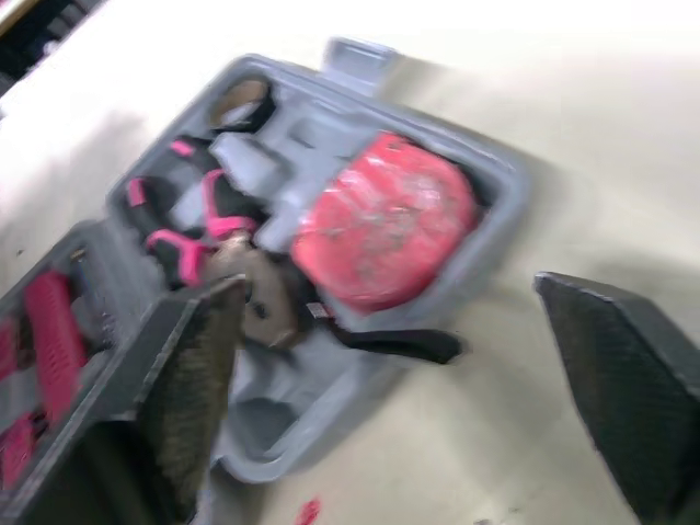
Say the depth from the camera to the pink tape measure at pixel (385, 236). 13.2 centimetres
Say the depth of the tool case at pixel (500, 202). 11.9 centimetres
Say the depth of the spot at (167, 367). 6.2 centimetres
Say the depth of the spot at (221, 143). 21.3 centimetres
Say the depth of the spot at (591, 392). 7.8 centimetres
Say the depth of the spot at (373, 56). 17.4 centimetres
